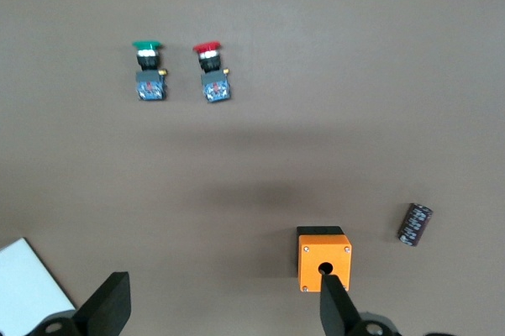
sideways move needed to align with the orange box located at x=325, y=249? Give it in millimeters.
Probably 123 mm right.
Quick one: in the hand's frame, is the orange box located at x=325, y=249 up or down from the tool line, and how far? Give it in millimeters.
Go 98 mm down.
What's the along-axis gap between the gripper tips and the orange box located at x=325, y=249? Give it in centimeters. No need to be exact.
Something like 30 cm.
